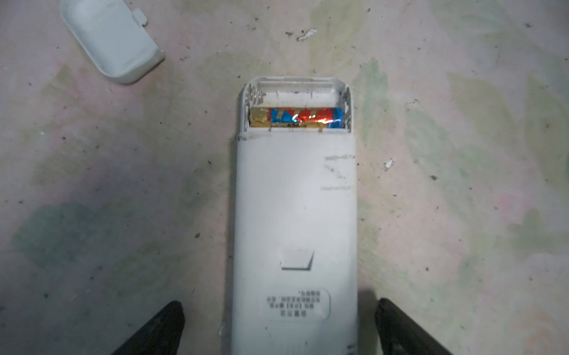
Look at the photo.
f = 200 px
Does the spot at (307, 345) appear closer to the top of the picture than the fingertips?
no
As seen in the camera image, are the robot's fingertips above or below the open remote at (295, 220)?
below
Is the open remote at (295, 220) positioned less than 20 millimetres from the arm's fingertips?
no
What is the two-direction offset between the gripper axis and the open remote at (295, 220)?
9 millimetres right; 40 millimetres up
